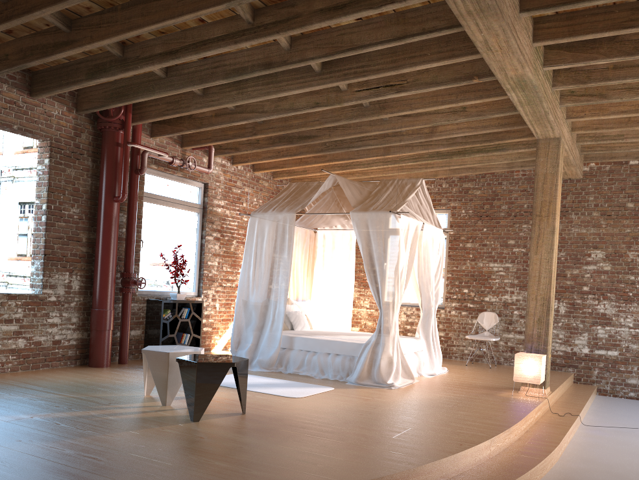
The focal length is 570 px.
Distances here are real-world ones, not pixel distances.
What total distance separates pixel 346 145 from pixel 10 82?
432 cm

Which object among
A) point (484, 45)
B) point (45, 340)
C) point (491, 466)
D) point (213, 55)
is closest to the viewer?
point (491, 466)

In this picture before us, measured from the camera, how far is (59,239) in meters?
7.01

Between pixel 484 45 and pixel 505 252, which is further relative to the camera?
pixel 505 252

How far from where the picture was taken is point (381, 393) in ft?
20.5

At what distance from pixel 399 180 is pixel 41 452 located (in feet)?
18.1

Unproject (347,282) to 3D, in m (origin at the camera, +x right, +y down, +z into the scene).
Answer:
(0.45, 0.68, 9.22)

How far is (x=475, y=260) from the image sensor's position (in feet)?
32.5

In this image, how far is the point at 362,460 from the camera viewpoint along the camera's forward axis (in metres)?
3.73

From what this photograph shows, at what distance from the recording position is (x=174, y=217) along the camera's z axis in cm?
874

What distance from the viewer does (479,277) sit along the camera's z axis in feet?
32.3

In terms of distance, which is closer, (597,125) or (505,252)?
(597,125)

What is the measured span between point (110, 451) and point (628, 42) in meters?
5.46

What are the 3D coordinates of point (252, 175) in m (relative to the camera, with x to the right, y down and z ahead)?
(-1.18, -1.12, 10.22)

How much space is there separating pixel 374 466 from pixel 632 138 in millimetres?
6369

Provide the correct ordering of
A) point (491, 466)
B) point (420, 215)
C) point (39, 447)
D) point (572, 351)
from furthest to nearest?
point (572, 351) > point (420, 215) > point (491, 466) > point (39, 447)

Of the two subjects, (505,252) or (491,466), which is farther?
(505,252)

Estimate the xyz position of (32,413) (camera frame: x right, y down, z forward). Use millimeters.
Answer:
(-2315, 1404, 4643)

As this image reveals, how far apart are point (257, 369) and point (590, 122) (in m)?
5.43

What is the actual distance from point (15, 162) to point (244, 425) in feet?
80.5

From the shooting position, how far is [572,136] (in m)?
7.76

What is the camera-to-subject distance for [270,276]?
25.5 ft

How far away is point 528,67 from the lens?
5.00 metres
